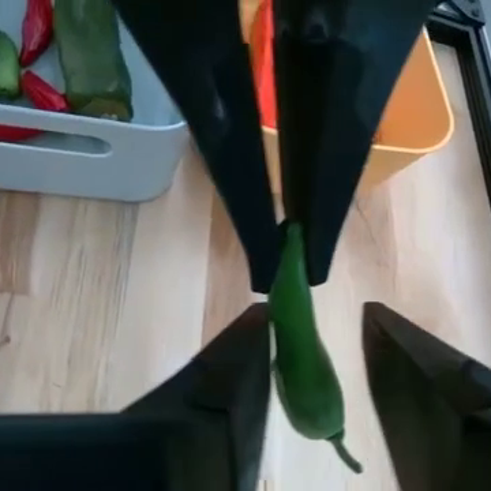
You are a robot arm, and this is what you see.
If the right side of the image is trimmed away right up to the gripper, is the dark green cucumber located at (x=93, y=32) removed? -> No
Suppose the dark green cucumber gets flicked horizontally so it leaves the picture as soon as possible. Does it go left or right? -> Left
